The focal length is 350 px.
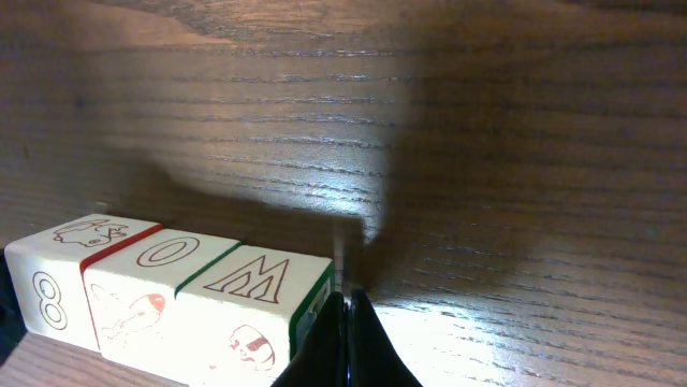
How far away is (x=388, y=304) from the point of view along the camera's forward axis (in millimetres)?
101

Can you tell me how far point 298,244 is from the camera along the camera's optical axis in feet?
0.344

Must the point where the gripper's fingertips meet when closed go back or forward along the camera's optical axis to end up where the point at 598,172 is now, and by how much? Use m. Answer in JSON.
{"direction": "back", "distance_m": 0.019}

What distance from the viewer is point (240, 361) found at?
0.286 ft

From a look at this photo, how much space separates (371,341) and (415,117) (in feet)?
0.169

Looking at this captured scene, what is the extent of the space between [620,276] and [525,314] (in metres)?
0.023

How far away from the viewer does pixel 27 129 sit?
0.129 meters

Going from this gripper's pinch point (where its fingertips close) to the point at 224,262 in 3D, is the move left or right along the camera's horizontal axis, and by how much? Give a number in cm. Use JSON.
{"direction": "left", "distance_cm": 3.3}

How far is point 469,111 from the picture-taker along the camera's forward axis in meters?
0.080

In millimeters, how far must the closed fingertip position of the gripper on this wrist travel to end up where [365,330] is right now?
26

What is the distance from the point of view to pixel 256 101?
0.097 metres

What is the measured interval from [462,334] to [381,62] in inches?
2.98

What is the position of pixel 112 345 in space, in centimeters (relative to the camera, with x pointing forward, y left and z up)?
(9.9, 6.6, -4.4)

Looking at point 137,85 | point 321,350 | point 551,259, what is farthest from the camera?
point 137,85

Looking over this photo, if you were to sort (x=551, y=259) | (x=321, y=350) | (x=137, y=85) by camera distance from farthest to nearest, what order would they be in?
(x=137, y=85)
(x=551, y=259)
(x=321, y=350)

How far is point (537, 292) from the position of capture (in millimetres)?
87

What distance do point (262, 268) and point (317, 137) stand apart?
40 millimetres

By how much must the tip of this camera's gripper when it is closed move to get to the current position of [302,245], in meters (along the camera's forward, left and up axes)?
(0.010, 0.011, 0.019)

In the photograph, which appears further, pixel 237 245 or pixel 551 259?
pixel 237 245

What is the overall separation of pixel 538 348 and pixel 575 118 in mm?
59

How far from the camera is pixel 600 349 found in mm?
86

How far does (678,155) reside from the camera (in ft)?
0.232

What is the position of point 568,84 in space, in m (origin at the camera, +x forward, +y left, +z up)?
(0.073, -0.048, 0.023)

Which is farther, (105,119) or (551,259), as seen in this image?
(105,119)

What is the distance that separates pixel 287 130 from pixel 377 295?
53 mm

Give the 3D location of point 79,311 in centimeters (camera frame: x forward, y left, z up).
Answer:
(9.9, 7.5, -3.4)

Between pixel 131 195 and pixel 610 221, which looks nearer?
pixel 610 221
